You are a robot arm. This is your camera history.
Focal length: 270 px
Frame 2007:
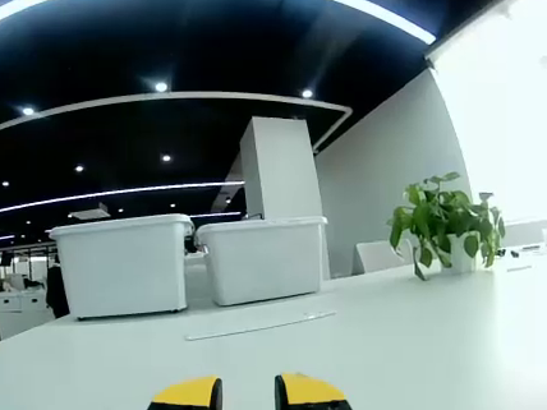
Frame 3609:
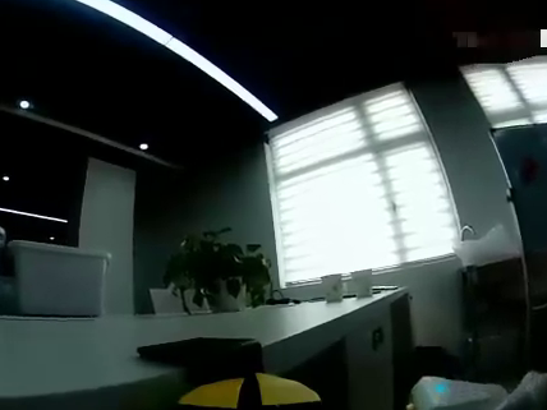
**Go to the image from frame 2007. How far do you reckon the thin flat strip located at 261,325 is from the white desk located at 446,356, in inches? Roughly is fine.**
14

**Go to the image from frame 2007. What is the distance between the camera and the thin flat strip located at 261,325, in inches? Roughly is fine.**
18

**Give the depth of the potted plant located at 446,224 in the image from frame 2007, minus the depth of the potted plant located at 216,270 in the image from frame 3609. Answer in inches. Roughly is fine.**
-11

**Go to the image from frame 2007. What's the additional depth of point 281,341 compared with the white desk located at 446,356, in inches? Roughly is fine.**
6

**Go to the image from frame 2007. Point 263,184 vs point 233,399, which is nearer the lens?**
point 233,399

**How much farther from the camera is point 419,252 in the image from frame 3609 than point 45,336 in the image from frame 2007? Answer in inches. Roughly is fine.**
63

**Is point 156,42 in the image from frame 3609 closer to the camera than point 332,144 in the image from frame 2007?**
yes

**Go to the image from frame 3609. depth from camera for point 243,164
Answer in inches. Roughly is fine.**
132

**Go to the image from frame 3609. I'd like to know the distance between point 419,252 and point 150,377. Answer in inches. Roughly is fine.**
91

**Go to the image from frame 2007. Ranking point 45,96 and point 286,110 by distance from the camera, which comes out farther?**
point 286,110

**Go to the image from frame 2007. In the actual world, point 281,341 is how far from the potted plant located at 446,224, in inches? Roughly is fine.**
24

